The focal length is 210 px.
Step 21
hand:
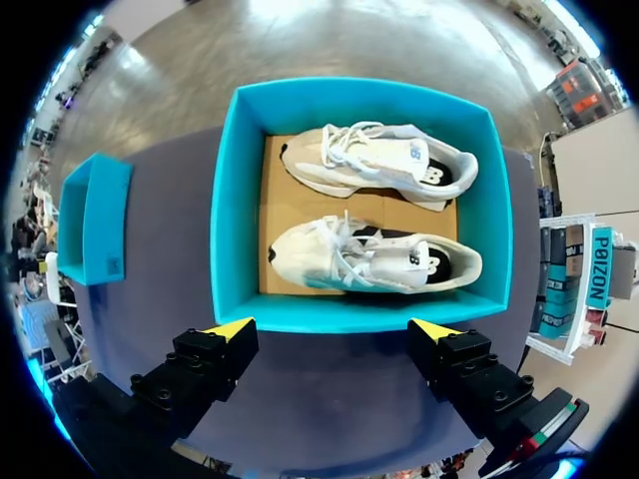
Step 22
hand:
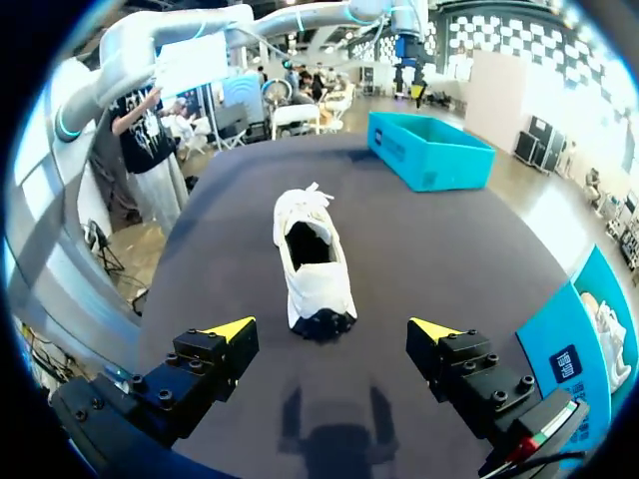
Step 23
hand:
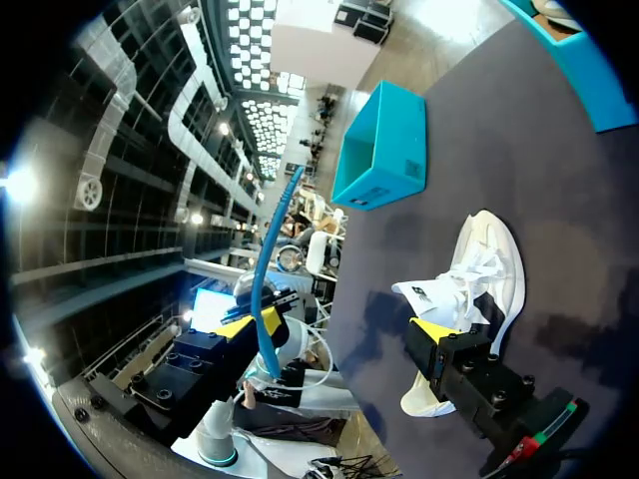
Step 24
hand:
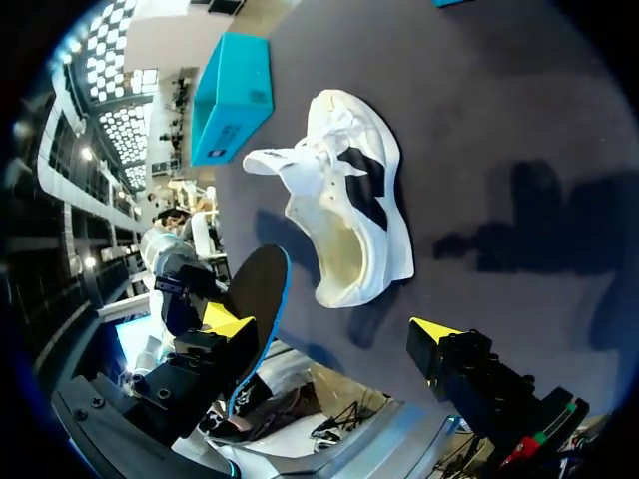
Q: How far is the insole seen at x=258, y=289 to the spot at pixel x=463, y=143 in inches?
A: 10.4
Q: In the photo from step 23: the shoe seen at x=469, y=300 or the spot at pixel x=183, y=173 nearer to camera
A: shoe seen at x=469, y=300
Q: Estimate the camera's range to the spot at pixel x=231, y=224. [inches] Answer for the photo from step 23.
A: 290.4
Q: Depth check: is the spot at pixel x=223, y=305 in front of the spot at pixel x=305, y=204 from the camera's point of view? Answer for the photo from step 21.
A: yes
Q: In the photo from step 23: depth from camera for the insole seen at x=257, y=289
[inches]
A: 7.1
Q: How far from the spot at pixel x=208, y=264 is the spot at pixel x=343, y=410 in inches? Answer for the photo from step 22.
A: 13.2
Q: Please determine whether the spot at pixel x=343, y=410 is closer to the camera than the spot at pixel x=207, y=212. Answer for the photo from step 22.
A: yes
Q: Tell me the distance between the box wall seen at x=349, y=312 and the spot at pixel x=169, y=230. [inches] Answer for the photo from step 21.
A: 15.3
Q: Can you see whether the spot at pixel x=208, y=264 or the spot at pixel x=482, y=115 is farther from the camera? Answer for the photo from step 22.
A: spot at pixel x=482, y=115
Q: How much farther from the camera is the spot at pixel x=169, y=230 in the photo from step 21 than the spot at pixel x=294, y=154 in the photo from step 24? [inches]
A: 5.9
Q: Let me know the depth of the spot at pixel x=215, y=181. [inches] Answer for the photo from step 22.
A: 23.4
